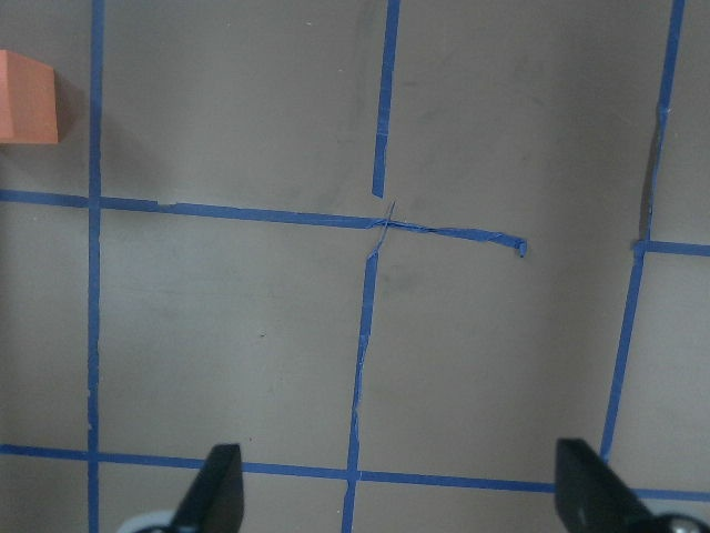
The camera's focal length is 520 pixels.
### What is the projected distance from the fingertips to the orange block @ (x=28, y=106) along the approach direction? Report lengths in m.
0.256 m

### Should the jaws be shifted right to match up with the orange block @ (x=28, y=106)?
No

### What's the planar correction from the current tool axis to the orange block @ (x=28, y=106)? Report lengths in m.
Left 0.272 m, then up 0.159 m

